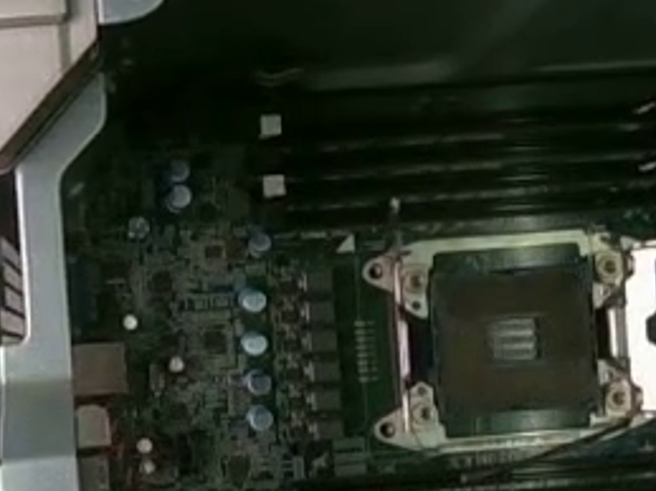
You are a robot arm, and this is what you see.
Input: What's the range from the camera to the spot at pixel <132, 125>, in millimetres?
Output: approx. 353mm
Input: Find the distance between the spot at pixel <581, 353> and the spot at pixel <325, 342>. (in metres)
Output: approx. 0.093m
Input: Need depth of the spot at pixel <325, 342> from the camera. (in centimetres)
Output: approx. 35.1cm
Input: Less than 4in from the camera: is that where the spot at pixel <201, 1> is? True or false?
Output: false
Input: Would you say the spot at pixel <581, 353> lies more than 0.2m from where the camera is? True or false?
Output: true
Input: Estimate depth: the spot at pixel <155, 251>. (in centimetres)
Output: approx. 35.0cm
